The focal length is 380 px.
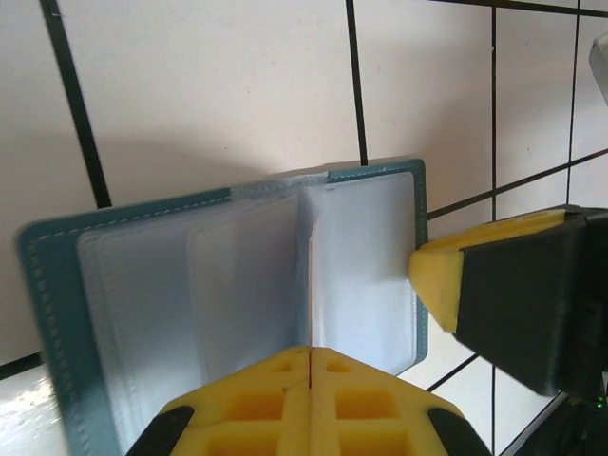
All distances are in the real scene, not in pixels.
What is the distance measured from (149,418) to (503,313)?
0.123 m

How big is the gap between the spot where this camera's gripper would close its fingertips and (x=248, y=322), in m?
0.045

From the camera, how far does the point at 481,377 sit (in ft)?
0.789

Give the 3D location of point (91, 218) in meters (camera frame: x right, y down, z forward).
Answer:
(-0.058, -0.003, 0.103)

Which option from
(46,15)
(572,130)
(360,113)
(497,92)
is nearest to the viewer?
(46,15)

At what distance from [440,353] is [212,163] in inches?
6.55

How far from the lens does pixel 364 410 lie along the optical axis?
72mm

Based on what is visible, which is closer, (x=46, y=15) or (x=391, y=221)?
(x=46, y=15)

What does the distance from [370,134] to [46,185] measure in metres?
0.117

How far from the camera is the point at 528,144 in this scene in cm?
23.3

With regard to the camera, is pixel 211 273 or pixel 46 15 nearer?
pixel 46 15

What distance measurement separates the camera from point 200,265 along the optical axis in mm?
121

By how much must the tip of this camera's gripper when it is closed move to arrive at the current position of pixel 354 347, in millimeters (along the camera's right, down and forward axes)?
(22, 18, 74)

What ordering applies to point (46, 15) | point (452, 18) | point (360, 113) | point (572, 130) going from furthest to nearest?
point (572, 130)
point (452, 18)
point (360, 113)
point (46, 15)

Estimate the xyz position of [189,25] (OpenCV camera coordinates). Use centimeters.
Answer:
(-3.4, -6.1, 11.1)

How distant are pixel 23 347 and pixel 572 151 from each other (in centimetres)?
33.1

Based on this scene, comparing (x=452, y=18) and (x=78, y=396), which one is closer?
(x=78, y=396)

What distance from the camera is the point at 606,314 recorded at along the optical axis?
4.60 inches

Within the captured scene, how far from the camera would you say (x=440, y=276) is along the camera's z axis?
0.481 ft

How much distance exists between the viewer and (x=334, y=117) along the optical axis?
0.480 ft

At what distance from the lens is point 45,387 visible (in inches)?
4.10

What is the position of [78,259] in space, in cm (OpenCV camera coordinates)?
(-6.1, 0.8, 10.1)

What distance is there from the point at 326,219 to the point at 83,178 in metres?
0.085

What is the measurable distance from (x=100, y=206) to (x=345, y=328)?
10.7 centimetres

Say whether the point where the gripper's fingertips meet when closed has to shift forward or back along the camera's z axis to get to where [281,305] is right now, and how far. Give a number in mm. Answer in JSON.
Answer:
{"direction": "forward", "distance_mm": 48}

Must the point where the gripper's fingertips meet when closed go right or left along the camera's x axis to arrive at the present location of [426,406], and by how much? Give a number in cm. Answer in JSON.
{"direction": "right", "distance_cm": 2.0}

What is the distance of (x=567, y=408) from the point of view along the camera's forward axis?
1.071 feet
